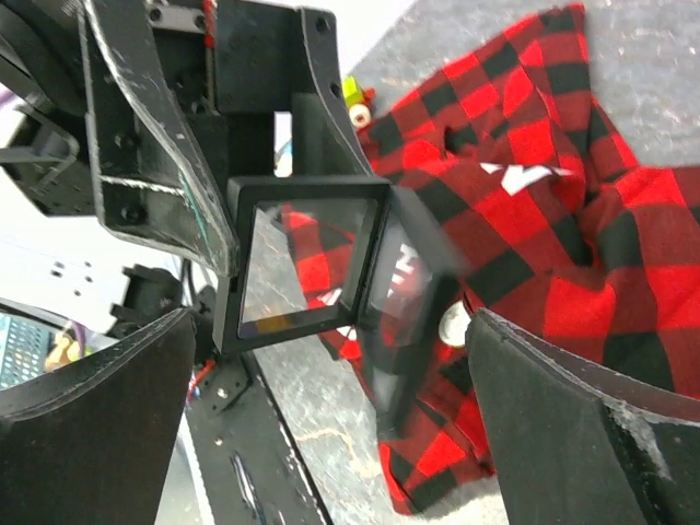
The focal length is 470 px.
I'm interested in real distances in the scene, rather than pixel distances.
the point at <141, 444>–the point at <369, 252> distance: 0.110 metres
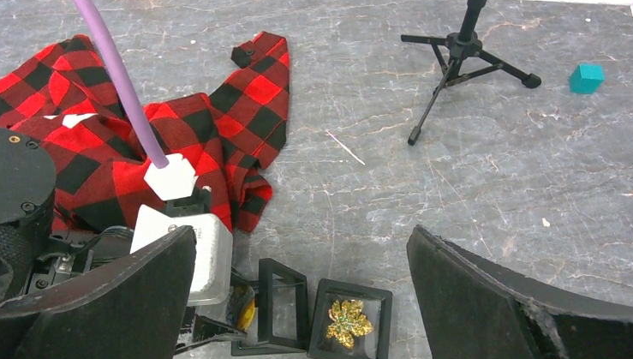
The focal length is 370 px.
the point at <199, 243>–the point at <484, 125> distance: 0.396 metres
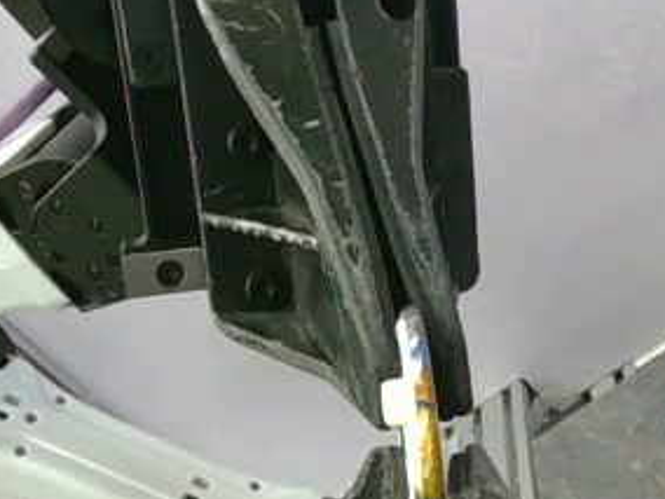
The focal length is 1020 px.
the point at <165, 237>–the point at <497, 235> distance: 0.551 metres
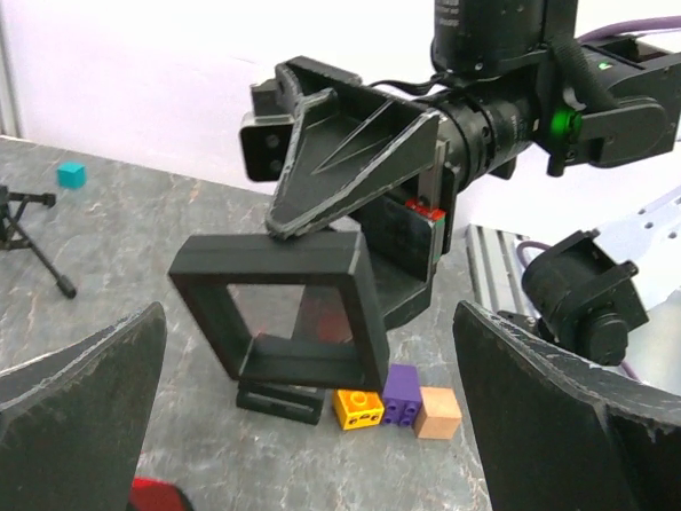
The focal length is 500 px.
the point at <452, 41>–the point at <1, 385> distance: 0.253 metres
